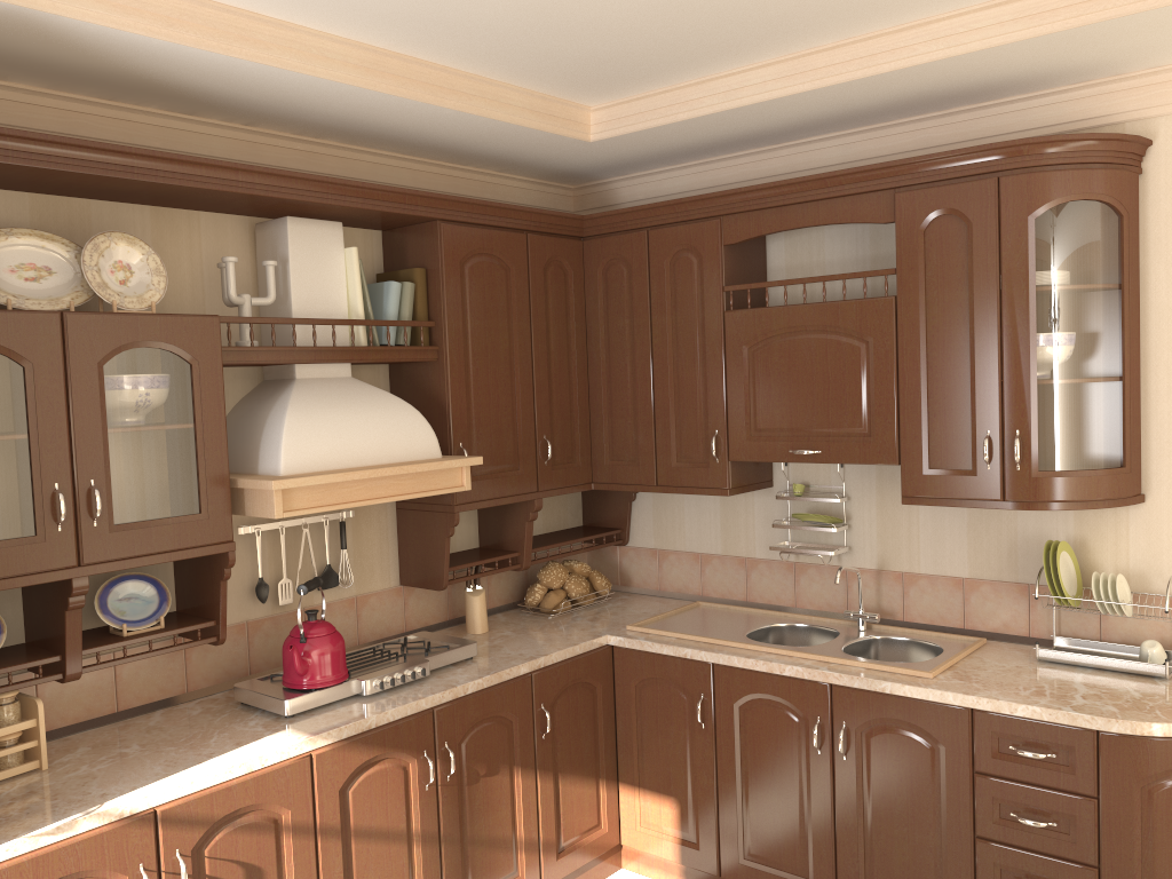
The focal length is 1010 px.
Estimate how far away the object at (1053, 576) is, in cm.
297.6
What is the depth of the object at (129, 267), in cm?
258.4
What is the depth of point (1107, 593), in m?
2.870
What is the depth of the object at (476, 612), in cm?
361.5
